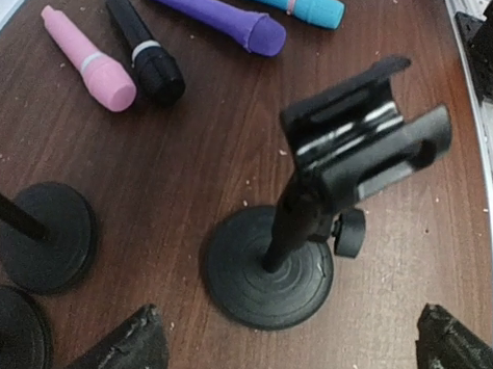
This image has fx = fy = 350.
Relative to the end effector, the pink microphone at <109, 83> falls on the left.
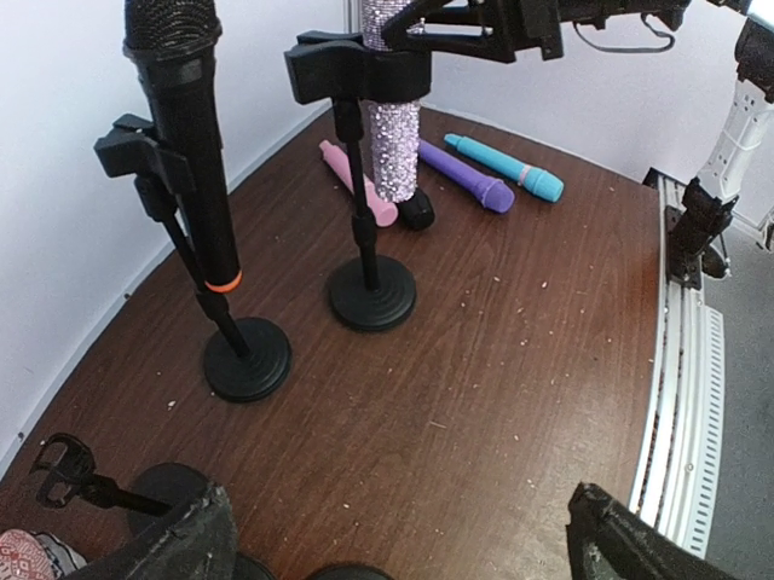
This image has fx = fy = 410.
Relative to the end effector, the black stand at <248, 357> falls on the left.
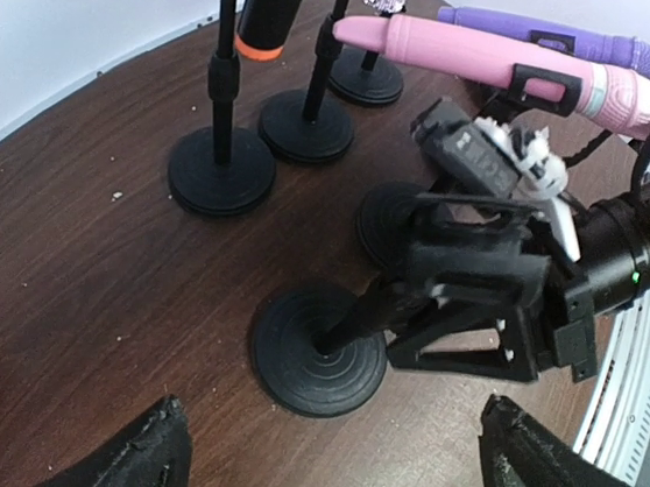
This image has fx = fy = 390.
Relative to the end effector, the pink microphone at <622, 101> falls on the right.
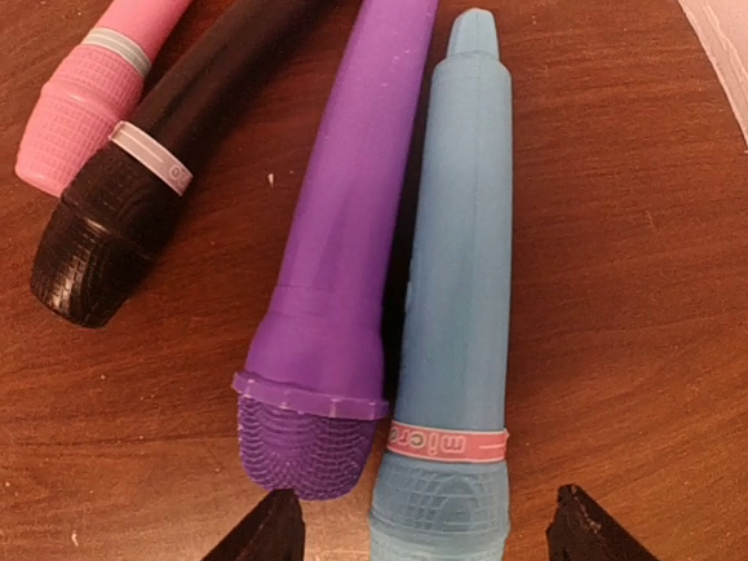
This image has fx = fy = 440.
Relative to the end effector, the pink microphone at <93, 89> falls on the left.
